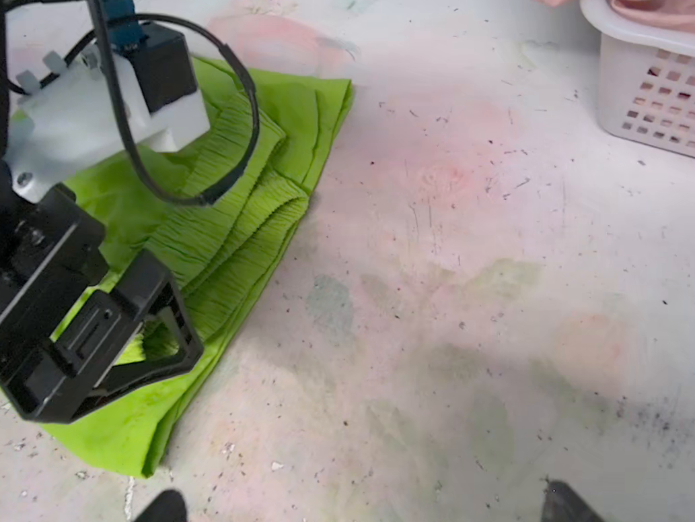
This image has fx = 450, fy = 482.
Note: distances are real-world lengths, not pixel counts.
need distance the point at column 436, row 388 to the point at column 564, row 332
Reply in plain English.
Going straight from the point at column 436, row 388 to the point at column 564, row 332 covers 8.5 cm.

Which is farther away in this picture, the point at column 42, row 172 or the point at column 599, row 341? Reply in plain English.
Of the two, the point at column 42, row 172 and the point at column 599, row 341, the farther is the point at column 599, row 341.

What's the camera depth reading for the point at column 437, row 404? Reply in plain English.
In camera coordinates, the point at column 437, row 404 has a depth of 26.8 cm.

